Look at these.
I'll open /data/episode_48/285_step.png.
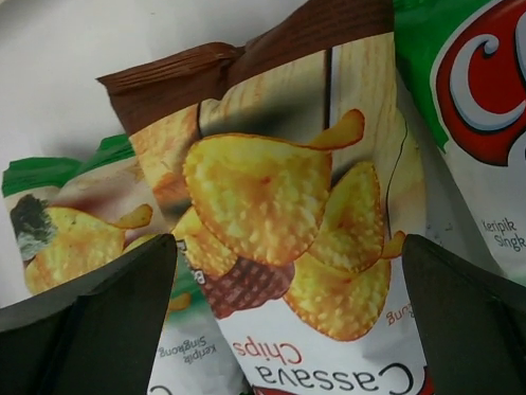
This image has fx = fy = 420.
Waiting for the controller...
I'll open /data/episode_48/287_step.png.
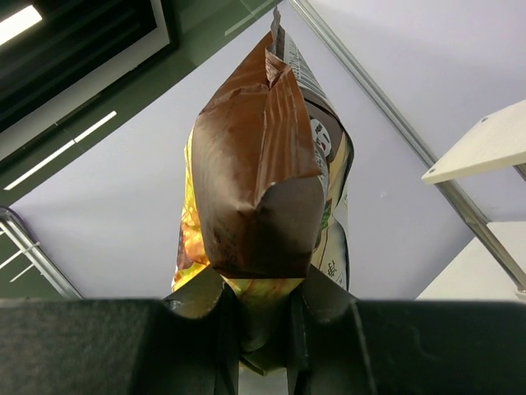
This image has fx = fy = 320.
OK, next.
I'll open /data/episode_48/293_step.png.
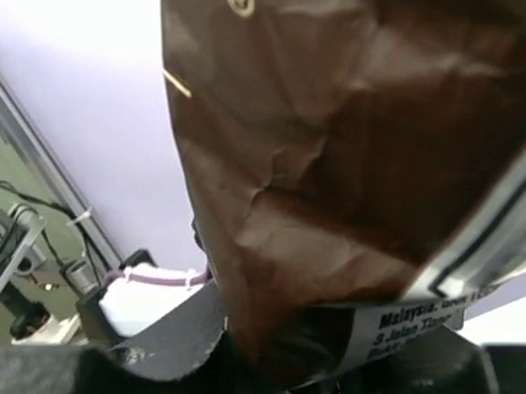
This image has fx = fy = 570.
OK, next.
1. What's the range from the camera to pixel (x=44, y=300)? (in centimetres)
about 147 centimetres
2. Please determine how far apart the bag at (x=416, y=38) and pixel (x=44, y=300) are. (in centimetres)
about 155 centimetres
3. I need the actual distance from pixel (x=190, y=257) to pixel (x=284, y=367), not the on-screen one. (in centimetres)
about 79 centimetres
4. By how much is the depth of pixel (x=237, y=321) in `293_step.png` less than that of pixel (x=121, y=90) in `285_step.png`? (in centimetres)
16 centimetres
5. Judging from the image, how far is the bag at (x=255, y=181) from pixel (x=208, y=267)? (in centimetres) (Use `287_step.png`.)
about 4 centimetres
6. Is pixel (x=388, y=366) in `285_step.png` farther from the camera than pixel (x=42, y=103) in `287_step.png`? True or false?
false
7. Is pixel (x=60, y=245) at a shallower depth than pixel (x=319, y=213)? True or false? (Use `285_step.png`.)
false
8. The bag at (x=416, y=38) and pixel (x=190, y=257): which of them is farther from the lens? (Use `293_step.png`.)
pixel (x=190, y=257)
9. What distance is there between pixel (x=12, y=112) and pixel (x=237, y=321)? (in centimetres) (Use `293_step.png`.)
about 78 centimetres
